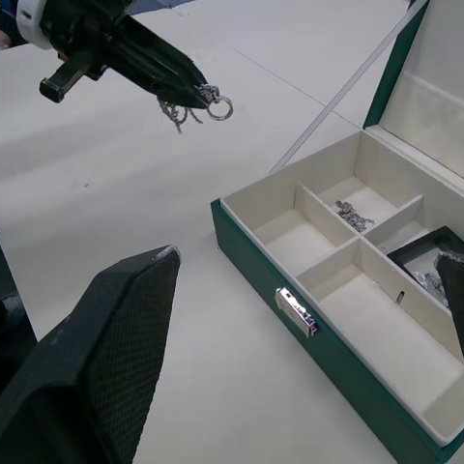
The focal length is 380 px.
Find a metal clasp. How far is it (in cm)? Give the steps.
Pixel: (287, 304)
Opposite edges: (275, 291), (315, 331)
Apparent span = sqrt((315 - 275)^2 + (331 - 291)^2) = 57 px
Real span: about 3.6 cm
Distance from the camera = focal length * real span / apparent span = 380 * 3.6 / 57 = 24.0 cm
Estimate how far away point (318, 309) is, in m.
0.23
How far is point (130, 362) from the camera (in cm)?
7.0
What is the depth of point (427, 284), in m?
0.30
